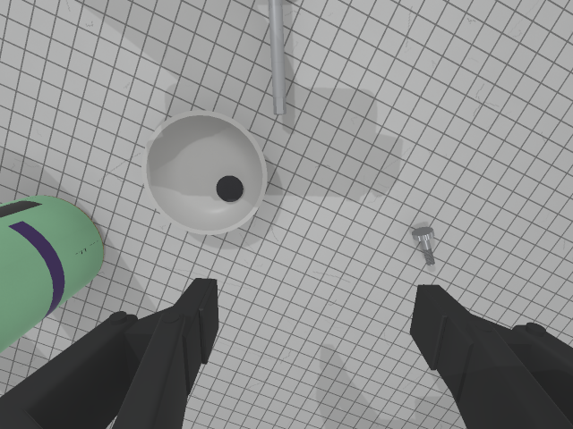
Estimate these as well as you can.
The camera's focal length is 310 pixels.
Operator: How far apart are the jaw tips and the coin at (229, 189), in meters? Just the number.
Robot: 0.114
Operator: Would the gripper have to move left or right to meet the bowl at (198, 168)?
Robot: left
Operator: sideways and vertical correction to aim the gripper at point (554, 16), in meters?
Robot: right by 0.152, up by 0.130
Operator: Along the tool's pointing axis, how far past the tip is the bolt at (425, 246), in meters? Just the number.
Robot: 0.097
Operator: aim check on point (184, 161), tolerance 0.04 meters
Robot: no
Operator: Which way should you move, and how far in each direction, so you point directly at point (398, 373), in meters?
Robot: right by 0.083, down by 0.135
